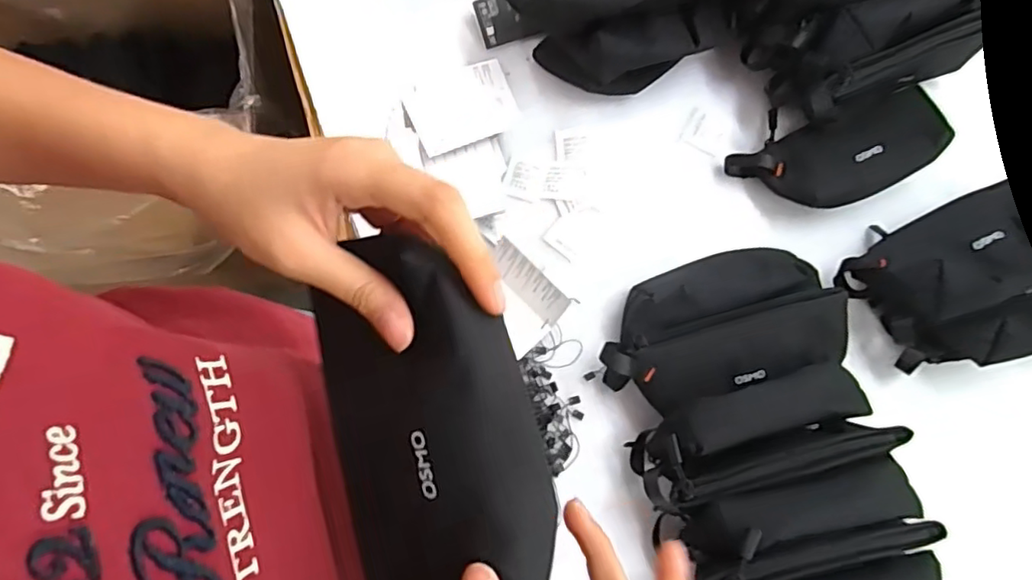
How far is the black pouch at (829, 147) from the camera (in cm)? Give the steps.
Endpoints: (726, 175), (927, 93)
Actual size: about 21.4 cm
Size in pixels = sqrt((927 - 726)^2 + (175 - 93)^2) = 217 px
Focal length: about 590 px
Distance from the camera = focal length * actual size / size in pixels = 590 * 21.4 / 217 = 58.2 cm
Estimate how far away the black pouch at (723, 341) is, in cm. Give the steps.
Endpoints: (601, 360), (840, 290)
Actual size: about 22.8 cm
Size in pixels = sqrt((840 - 601)^2 + (360 - 290)^2) = 249 px
Distance from the camera = focal length * actual size / size in pixels = 590 * 22.8 / 249 = 54.0 cm
